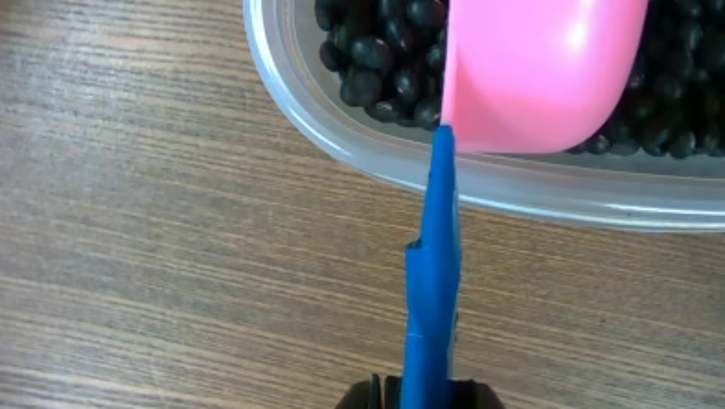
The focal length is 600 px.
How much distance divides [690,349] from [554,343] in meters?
0.048

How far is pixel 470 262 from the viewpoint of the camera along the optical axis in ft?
0.683

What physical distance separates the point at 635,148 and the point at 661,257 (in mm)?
60

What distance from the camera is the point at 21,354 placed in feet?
0.789

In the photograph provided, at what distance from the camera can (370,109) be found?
6.15 inches

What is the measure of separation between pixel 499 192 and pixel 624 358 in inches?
4.32

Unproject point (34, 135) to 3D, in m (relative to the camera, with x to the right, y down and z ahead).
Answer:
(-0.118, -0.025, 0.227)

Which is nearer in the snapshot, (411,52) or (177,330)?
(411,52)

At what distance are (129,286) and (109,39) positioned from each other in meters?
0.089

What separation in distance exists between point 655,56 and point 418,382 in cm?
13.0

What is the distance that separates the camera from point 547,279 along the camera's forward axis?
0.205 m

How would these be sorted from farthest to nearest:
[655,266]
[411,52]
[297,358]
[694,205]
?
[297,358] → [655,266] → [411,52] → [694,205]

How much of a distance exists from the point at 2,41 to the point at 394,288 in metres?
0.165

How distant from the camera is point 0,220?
23.4cm

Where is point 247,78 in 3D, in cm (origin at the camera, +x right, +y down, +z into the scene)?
(-3.9, -4.4, 21.2)

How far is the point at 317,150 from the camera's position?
21.1 centimetres

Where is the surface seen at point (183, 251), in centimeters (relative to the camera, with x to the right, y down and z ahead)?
(-6.4, 1.7, 22.4)

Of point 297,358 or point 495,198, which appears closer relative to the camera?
point 495,198

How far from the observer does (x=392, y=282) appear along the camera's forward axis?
214 mm

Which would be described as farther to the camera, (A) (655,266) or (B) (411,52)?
(A) (655,266)

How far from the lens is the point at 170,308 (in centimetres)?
22.8

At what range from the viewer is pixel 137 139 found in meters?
0.221

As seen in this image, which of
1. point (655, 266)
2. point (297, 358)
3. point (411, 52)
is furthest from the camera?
point (297, 358)
